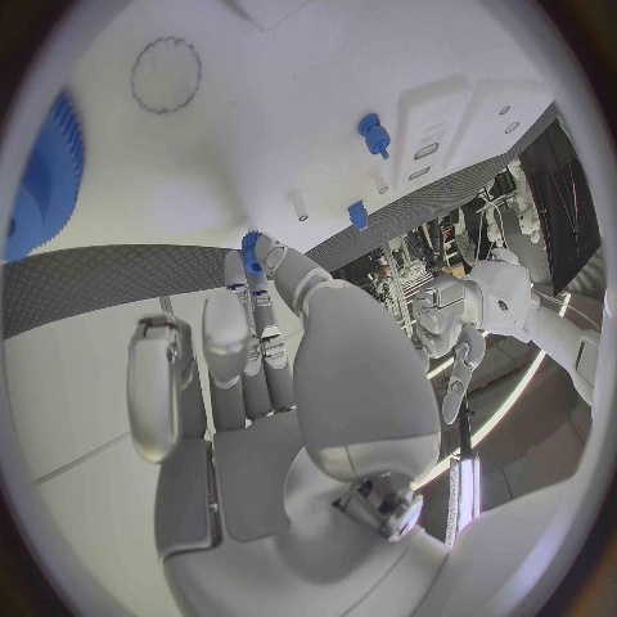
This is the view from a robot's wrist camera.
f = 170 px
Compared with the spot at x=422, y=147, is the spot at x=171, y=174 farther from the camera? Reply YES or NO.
NO
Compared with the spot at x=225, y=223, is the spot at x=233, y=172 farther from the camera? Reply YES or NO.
NO
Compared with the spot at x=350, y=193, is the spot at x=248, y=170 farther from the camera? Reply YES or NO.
NO
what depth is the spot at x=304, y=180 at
0.119 m
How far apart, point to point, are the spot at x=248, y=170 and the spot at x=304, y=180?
0.047 m
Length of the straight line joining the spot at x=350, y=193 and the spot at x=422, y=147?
0.081 m
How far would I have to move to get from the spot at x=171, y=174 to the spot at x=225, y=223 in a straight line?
0.063 m
